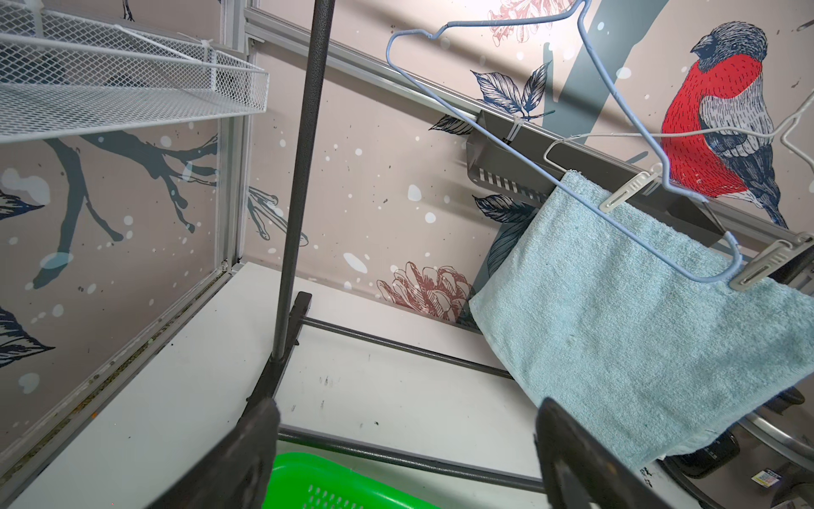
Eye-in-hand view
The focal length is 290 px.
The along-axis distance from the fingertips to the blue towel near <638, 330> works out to 22.7 centimeters.
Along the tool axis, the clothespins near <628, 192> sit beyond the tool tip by 26.9 centimeters.
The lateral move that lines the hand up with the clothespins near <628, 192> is 26.5 centimeters to the right.
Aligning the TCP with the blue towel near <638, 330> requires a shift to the right.
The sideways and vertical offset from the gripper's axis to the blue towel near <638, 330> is 30.6 centimeters to the right and 17.1 centimeters down.
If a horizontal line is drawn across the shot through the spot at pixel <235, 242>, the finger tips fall below it.
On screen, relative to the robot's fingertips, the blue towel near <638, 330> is higher.
